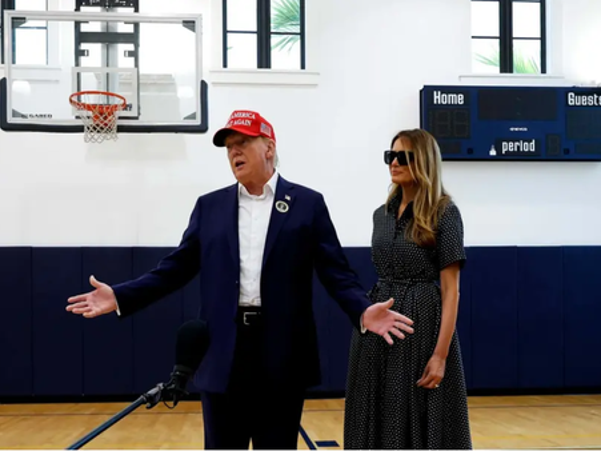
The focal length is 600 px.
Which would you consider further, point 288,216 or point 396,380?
point 396,380

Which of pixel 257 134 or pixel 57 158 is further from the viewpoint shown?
pixel 57 158

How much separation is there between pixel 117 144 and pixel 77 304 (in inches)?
163

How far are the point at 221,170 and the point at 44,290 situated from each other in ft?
6.78

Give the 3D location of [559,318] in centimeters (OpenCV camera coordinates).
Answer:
(261, 93, 610)

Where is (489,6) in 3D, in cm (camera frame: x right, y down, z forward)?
(204, -237, 650)

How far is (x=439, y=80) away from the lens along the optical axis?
20.2ft

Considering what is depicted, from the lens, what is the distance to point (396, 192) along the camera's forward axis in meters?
2.65

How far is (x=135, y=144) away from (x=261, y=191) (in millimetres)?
4092

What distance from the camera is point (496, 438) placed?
175 inches

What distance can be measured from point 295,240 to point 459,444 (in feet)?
3.72

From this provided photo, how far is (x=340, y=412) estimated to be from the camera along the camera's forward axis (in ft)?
17.5

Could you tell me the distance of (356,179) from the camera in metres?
6.07

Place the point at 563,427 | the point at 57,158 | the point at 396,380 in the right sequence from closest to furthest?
the point at 396,380
the point at 563,427
the point at 57,158

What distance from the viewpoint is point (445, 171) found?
6.13m

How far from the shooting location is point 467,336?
5.99 m

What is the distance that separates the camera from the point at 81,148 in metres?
5.77

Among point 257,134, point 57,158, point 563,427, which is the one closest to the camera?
point 257,134

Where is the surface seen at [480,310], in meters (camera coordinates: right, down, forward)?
(1.80, 0.85, 6.02)

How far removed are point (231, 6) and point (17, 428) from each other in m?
4.46

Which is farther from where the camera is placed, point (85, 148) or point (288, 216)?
point (85, 148)

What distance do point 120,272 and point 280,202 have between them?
412 cm

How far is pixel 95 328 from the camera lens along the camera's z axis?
5.69m
